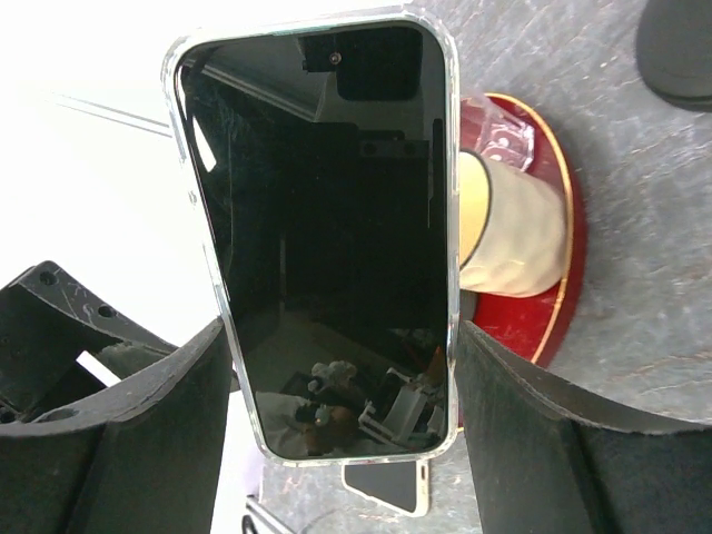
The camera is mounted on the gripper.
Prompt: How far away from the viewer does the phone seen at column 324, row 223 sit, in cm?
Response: 12.6 cm.

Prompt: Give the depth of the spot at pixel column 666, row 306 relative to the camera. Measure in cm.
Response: 23.5 cm.

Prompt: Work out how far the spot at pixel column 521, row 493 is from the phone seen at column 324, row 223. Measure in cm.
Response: 8.2 cm.

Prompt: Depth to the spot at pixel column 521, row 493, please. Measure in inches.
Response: 3.5 in.

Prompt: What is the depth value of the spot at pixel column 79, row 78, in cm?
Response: 82.0 cm.

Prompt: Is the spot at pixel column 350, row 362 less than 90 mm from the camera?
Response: No.

